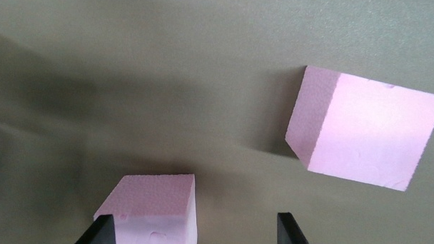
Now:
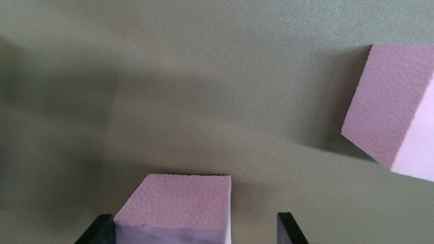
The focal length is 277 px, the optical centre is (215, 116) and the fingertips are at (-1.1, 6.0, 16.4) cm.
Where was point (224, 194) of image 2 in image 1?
[188, 189]
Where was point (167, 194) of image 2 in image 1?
[140, 191]
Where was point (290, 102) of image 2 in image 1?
[242, 113]
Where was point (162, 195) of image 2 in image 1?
[136, 192]
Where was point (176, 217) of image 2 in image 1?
[148, 208]
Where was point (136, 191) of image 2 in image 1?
[114, 190]
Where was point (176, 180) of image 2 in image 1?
[148, 180]
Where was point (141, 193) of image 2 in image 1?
[118, 191]
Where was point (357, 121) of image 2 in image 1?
[294, 129]
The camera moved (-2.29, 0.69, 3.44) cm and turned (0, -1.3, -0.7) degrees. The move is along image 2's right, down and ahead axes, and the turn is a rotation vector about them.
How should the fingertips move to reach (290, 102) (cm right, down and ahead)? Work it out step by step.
Match in image 1: (242, 113)
Lens distortion: small
Corrected for the turn = (242, 113) rotated by (0, 1.3, 0.7) degrees = (248, 113)
Shift in x = 248 − 290 = -42 px
Pixels from centre = 248 − 215 = 33 px
Depth = (focal length × move right − pixels from centre × move ahead) ÷ shift = (277 × (-2.29) − 33 × 3.44) ÷ (-42) = (-634.33 − 113.52) ÷ (-42) = -747.85 ÷ (-42) = 17.8 cm
Right of the camera = (x − centre x) × depth ÷ focal length = (290 − 215) × 17.8 ÷ 277 = 4.8 cm
Down from the camera = (y − centre y) × depth ÷ focal length = (102 − 116) × 17.8 ÷ 277 = -0.9 cm
From the fingertips = (right, down, depth) − fingertips = (4.8, -0.9, 17.8) − (-1.1, 6.0, 16.4) = (5.9, -6.9, 1.4) cm
Would closing now pinch that exact spot? no
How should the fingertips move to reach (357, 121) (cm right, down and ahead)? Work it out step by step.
Match in image 1: (294, 129)
Lens distortion: small
Corrected for the turn = (294, 129) rotated by (0, 1.3, 0.7) degrees = (301, 130)
Shift in x = 301 − 357 = -56 px
Pixels from centre = 301 − 215 = 86 px
Depth = (focal length × move right − pixels from centre × move ahead) ÷ shift = (277 × (-2.29) − 86 × 3.44) ÷ (-56) = (-634.33 − 295.84) ÷ (-56) = -930.17 ÷ (-56) = 16.6 cm
Right of the camera = (x − centre x) × depth ÷ focal length = (357 − 215) × 16.6 ÷ 277 = 8.5 cm
Down from the camera = (y − centre y) × depth ÷ focal length = (121 − 116) × 16.6 ÷ 277 = 0.3 cm
From the fingertips = (right, down, depth) − fingertips = (8.5, 0.3, 16.6) − (-1.1, 6.0, 16.4) = (9.6, -5.7, 0.2) cm
Would closing now pinch that exact spot? no
